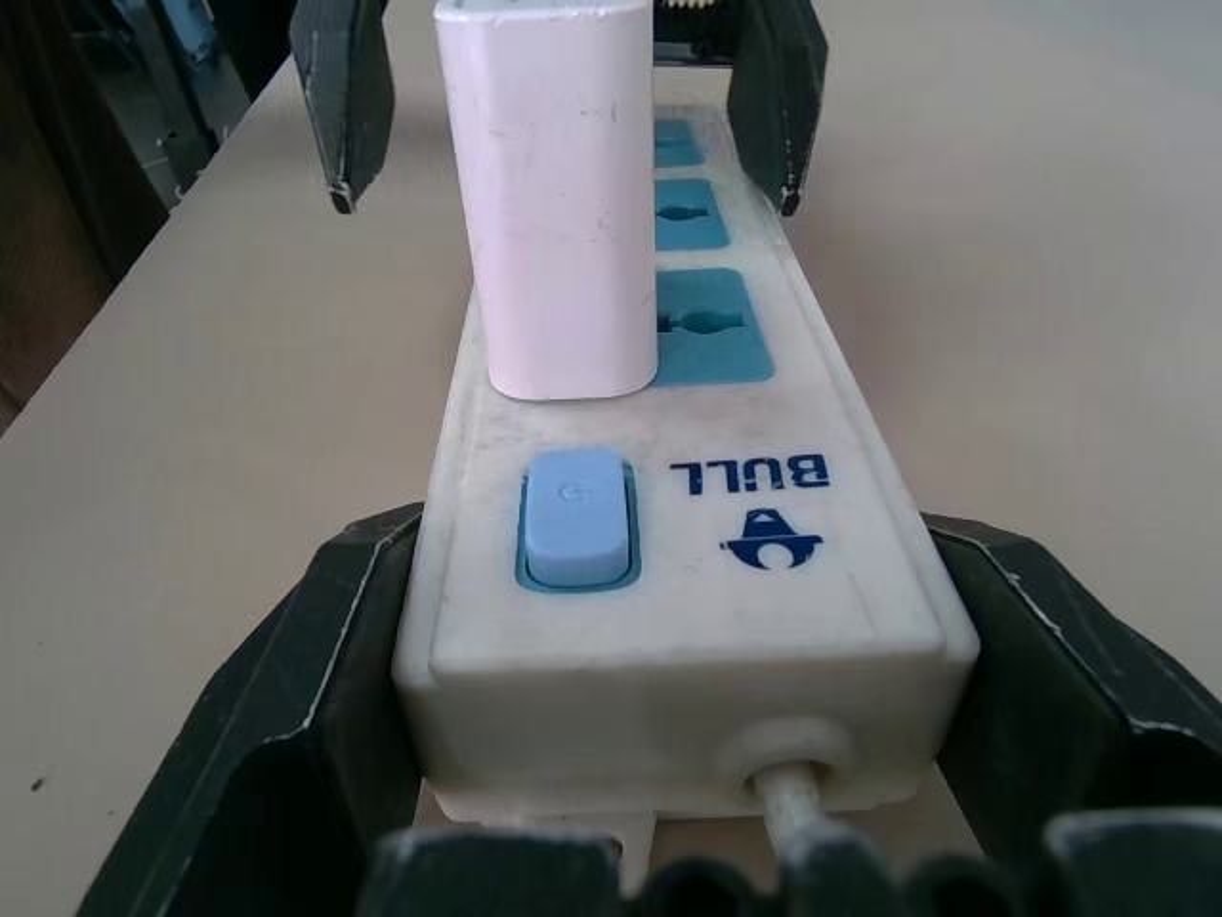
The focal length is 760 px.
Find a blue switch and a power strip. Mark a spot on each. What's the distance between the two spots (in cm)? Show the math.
Blue switch: at (575, 514), depth ≈ 7.7 cm
Power strip: at (787, 621), depth ≈ 7.0 cm
Offset in the image plane ≈ 2.2 cm
Depth offset = 7.7 − 7.0 = 0.7 cm
Total distance = √(offset in the image plane² + depth offset²) = √(2.2² + 0.7²) = 2.3 cm
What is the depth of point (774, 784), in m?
0.07
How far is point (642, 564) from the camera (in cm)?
7.7
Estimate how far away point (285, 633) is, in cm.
6.6
